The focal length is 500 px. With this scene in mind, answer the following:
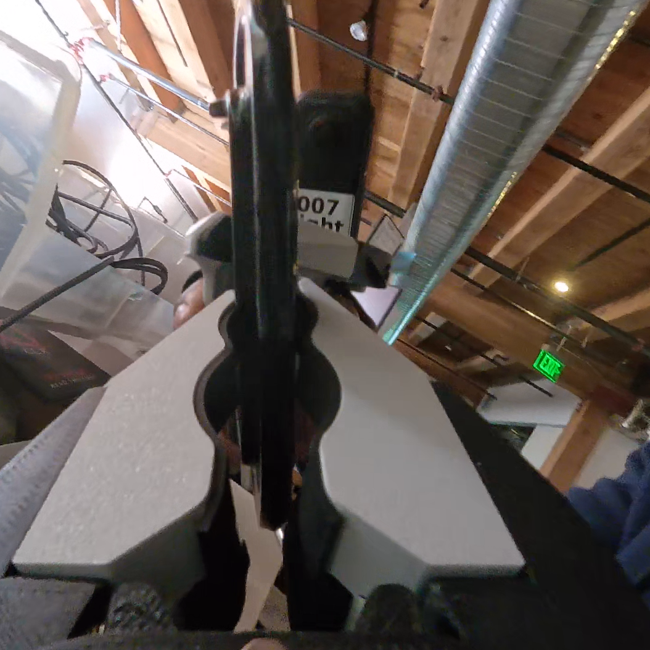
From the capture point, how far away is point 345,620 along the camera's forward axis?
0.099 m

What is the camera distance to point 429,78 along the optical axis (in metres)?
3.447

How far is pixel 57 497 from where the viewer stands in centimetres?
6.8

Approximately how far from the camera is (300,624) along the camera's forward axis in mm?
111

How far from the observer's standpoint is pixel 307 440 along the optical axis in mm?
140

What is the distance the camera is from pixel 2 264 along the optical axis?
0.263m

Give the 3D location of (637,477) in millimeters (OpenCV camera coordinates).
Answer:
(259, 131, 455)

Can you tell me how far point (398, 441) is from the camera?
0.274 ft

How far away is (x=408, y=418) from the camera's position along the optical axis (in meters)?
0.088

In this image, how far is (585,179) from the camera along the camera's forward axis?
11.666 feet

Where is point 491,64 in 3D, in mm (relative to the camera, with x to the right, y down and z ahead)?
(658, -1062, 2168)
